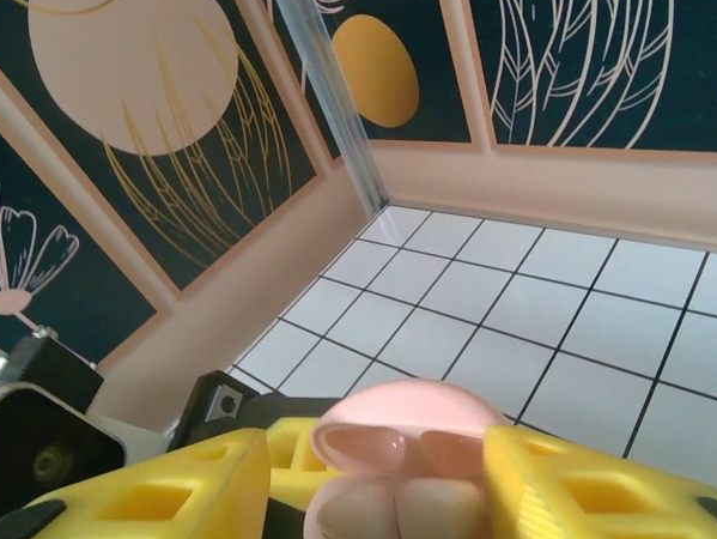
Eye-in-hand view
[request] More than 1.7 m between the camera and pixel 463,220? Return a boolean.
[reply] false
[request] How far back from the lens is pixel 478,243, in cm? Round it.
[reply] 71 cm
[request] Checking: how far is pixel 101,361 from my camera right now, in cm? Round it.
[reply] 63 cm
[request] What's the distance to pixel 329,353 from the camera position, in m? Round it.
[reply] 0.65 m
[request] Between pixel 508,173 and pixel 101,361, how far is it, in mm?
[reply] 634 mm
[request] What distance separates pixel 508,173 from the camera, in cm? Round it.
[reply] 71 cm
